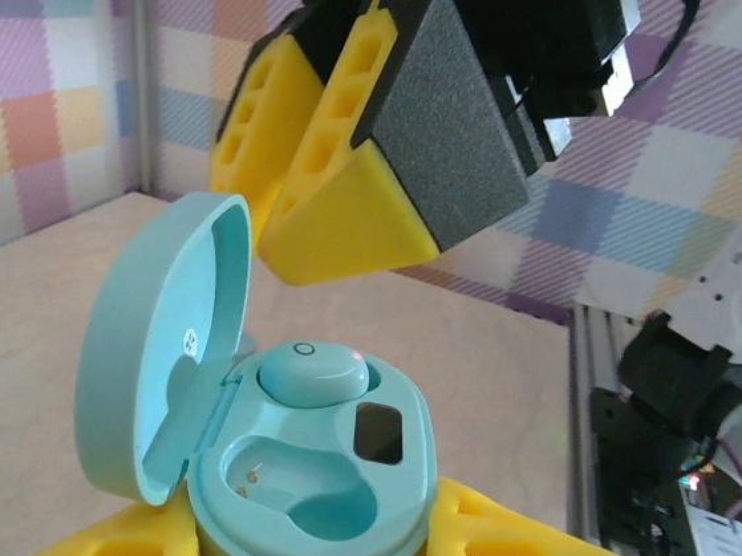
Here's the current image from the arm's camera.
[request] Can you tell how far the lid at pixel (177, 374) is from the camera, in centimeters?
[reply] ~9.4 centimeters
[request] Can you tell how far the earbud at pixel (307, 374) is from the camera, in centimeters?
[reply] ~9.5 centimeters
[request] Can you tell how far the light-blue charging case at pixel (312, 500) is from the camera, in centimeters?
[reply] ~8.2 centimeters
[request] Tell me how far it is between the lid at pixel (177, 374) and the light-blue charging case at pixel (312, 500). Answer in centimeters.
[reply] ~3.3 centimeters
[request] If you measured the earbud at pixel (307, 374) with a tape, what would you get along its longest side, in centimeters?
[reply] ~2.1 centimeters
